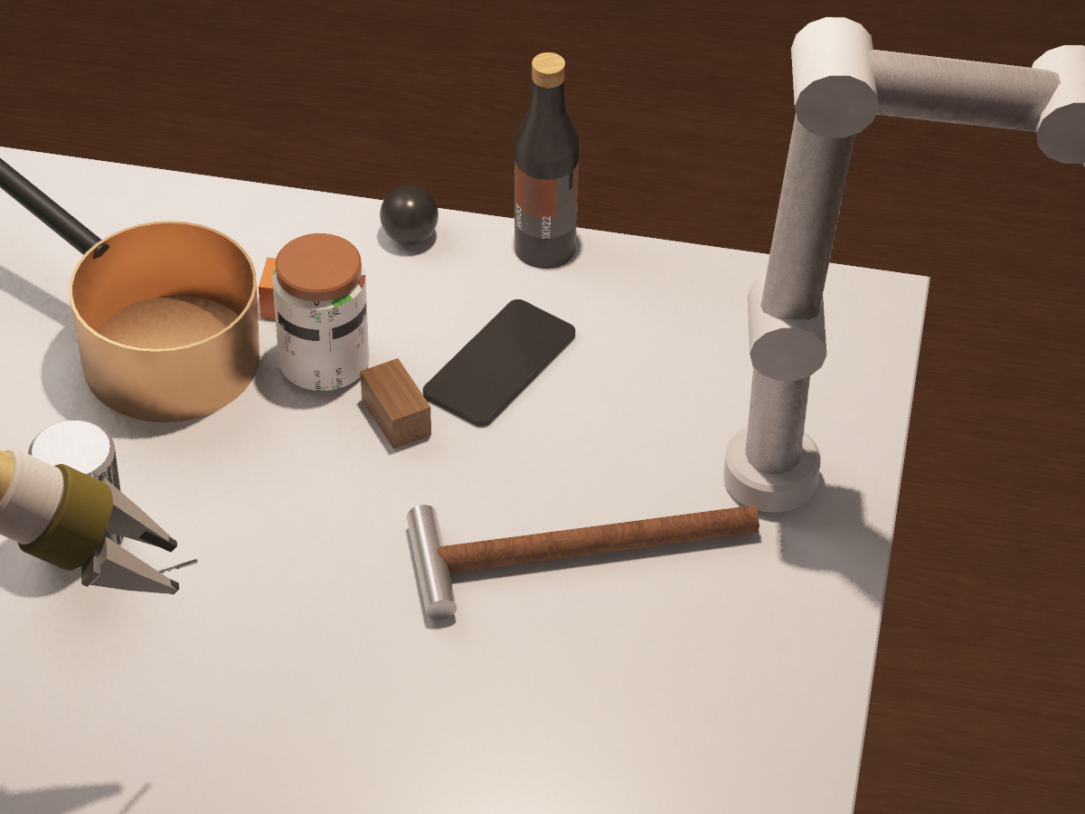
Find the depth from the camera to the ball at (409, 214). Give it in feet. 9.2
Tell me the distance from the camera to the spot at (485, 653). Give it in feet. 8.2
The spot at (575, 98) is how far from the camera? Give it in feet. 14.5
